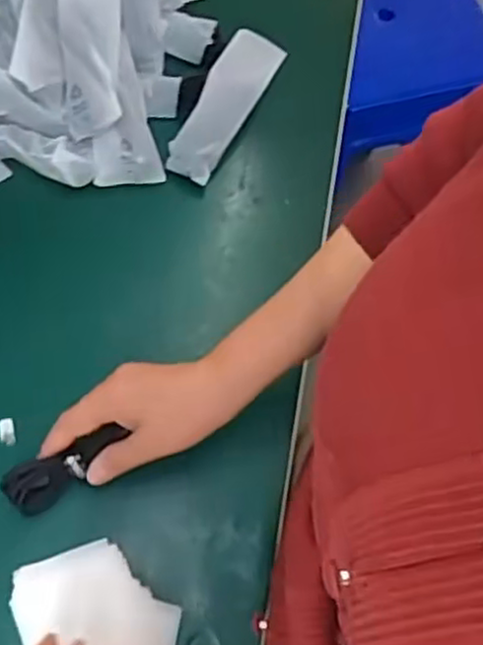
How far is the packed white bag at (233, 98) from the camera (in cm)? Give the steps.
Edges: (264, 37), (177, 174)
Physical size ≈ 14.6 cm
Size in the image = √((264 - 177)² + (174 - 37)²) = 162 px
Focal length ≈ 700 px
Depth = focal length · physical size / size in the image = 700 · 14.6 / 162 = 63.1 cm
